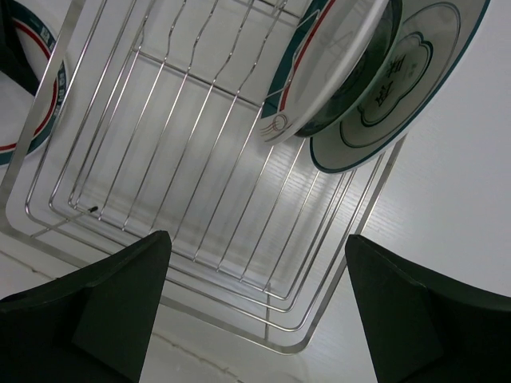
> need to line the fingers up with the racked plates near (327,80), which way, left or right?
right
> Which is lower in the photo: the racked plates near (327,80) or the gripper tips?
the gripper tips
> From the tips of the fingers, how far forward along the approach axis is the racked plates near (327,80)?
around 4.0 in
